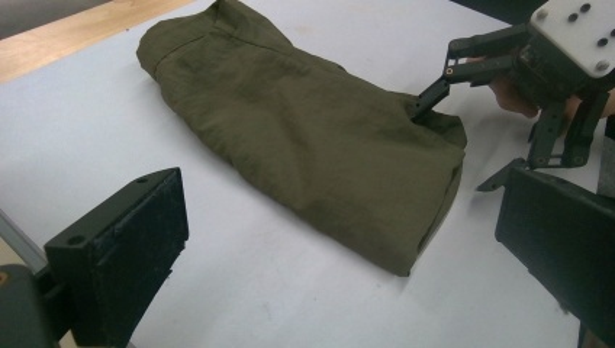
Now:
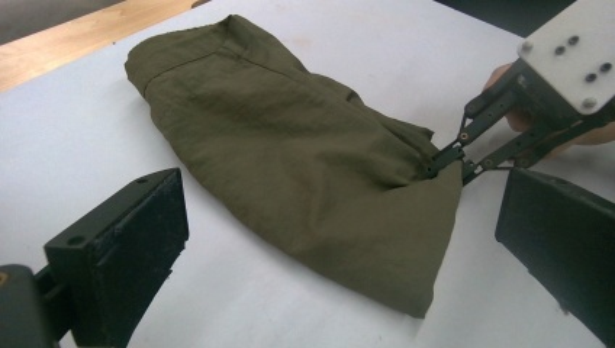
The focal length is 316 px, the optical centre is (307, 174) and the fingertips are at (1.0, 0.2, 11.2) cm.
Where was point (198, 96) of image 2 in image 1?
[201, 74]
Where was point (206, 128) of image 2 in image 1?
[212, 100]
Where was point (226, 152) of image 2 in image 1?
[232, 120]
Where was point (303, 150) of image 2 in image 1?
[300, 116]
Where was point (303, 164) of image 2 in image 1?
[301, 128]
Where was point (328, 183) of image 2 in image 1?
[324, 144]
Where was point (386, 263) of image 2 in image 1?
[377, 220]
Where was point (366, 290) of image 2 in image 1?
[359, 246]
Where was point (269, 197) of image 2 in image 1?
[273, 158]
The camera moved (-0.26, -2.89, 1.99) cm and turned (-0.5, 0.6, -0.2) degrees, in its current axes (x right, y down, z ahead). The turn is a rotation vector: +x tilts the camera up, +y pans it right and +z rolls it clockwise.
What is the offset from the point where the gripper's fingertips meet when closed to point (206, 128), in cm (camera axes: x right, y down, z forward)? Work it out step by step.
Match in image 1: (212, 100)
Lens distortion: small
With the camera's turn undone = (212, 100) rotated by (0.5, -0.6, 0.2) degrees = (208, 97)
Disparity in y = 97 − 128 = -31 px
Pixels from centre = 97 − 174 = -77 px
Depth = (focal length × move down − pixels from centre × move ahead) / disparity = (316 × (-2.89) − (-77) × 1.99) / (-31) = (-913.24 − (-153.23)) / (-31) = -760.01 / (-31) = 24.5 cm
Right of the camera = (x − centre x) × depth / focal length = (206 − 307) × 24.5 / 316 = -7.8 cm
Down from the camera = (y − centre y) × depth / focal length = (128 − 174) × 24.5 / 316 = -3.6 cm
From the fingertips = (right, down, depth) − fingertips = (-7.8, -3.6, 24.5) − (1.0, 0.2, 11.2) = (-8.8, -3.8, 13.3) cm
Between the fingers? no
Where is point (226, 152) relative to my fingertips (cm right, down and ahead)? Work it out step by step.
Match in image 1: (232, 120)
Lens distortion: small
With the camera's turn undone = (232, 120) rotated by (0.5, -0.6, 0.2) degrees = (229, 117)
Disparity in y = 117 − 152 = -35 px
Pixels from centre = 117 − 174 = -57 px
Depth = (focal length × move down − pixels from centre × move ahead) / disparity = (316 × (-2.89) − (-57) × 1.99) / (-35) = (-913.24 − (-113.43)) / (-35) = -799.81 / (-35) = 22.9 cm
Right of the camera = (x − centre x) × depth / focal length = (226 − 307) × 22.9 / 316 = -5.9 cm
Down from the camera = (y − centre y) × depth / focal length = (152 − 174) × 22.9 / 316 = -1.6 cm
From the fingertips = (right, down, depth) − fingertips = (-5.9, -1.6, 22.9) − (1.0, 0.2, 11.2) = (-6.9, -1.8, 11.7) cm
Between the fingers? no
